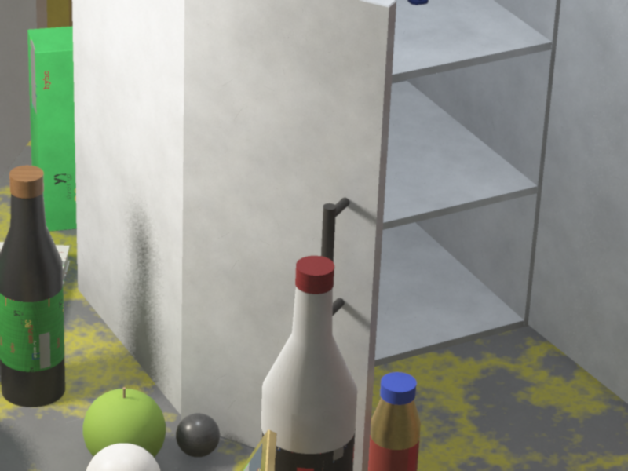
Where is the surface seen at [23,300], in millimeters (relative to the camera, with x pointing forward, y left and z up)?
(1991, 261, -58)

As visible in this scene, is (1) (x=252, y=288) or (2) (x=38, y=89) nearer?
(1) (x=252, y=288)

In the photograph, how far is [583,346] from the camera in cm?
212.6

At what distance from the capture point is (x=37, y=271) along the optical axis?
1980 mm

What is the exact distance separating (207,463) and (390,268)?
0.381 metres

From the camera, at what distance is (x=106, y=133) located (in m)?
2.066

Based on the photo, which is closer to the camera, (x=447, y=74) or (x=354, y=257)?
(x=354, y=257)

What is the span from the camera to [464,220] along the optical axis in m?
2.264

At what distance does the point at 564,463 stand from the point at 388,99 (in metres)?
0.423

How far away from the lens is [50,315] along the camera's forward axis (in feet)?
6.589

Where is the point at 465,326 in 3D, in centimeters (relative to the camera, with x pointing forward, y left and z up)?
(218.3, -15.0, -9.0)

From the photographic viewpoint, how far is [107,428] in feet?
6.338

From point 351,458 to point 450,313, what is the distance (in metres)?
0.449

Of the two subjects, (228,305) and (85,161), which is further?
(85,161)

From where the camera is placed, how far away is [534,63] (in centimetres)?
207.9

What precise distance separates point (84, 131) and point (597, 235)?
0.498 m

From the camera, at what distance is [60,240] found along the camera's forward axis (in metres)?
2.315
